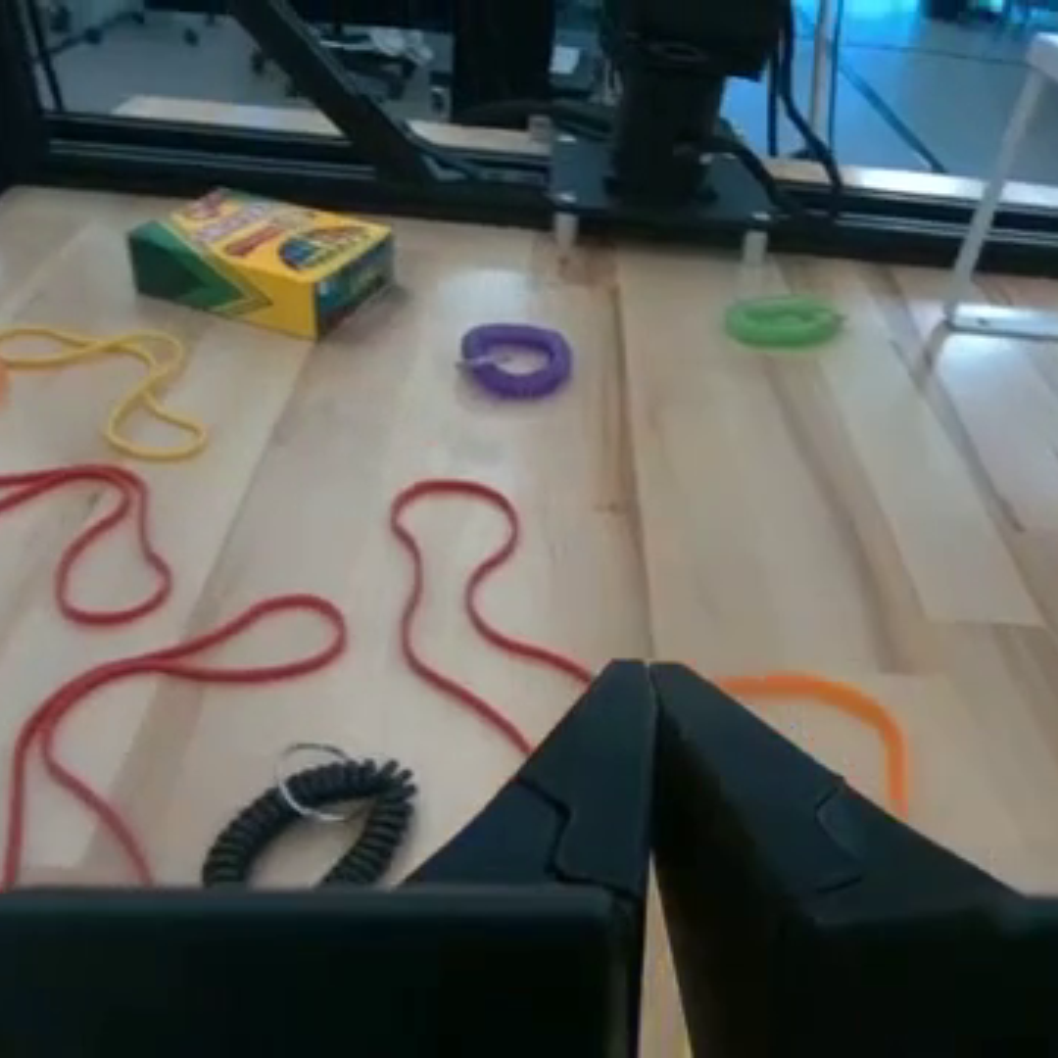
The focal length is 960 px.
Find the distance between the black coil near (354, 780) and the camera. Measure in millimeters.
About 232 millimeters.

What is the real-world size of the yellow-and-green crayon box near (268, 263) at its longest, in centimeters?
About 11.2 centimeters.

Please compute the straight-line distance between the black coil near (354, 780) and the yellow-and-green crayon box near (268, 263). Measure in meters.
About 0.268 meters.

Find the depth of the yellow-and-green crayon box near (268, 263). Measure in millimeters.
About 414 millimeters.

